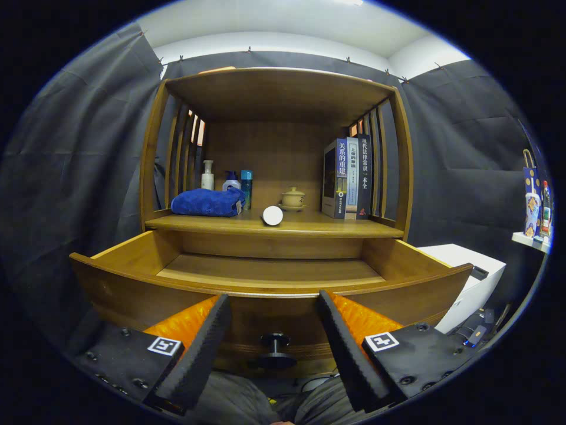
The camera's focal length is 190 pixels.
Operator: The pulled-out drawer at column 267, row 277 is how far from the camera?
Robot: approximately 401 millimeters
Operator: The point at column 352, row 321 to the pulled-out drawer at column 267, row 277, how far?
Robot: approximately 328 millimeters
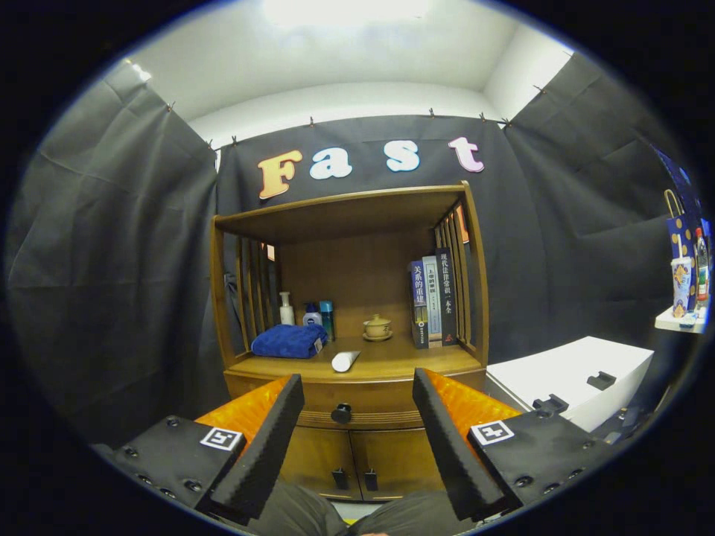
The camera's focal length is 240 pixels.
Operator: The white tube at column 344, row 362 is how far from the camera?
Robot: approximately 594 millimeters
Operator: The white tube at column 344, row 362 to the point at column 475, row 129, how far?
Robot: approximately 1519 millimeters
